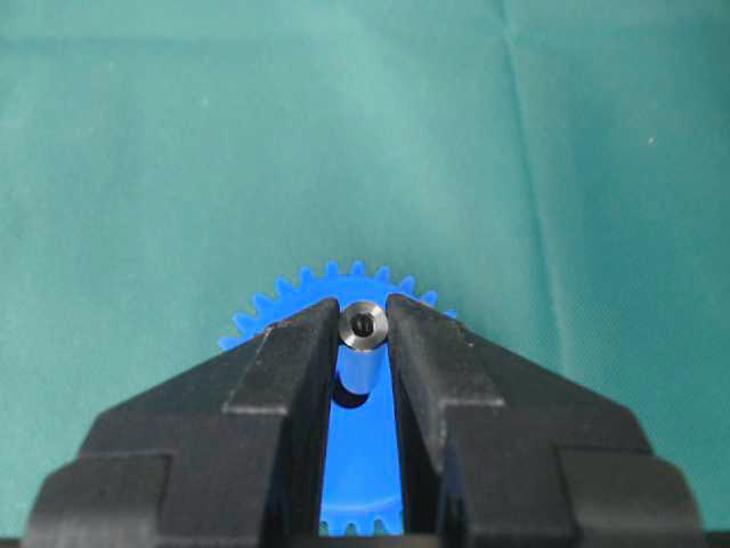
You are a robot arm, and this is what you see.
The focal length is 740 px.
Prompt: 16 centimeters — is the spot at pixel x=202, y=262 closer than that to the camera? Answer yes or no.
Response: No

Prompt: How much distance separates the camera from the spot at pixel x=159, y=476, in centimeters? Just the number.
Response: 7.7

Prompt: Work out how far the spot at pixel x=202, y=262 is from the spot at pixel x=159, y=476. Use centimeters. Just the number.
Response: 18.9

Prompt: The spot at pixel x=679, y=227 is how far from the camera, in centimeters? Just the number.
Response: 27.5

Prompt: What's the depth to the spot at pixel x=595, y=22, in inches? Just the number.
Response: 11.7

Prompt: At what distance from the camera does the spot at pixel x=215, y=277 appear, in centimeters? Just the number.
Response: 25.9

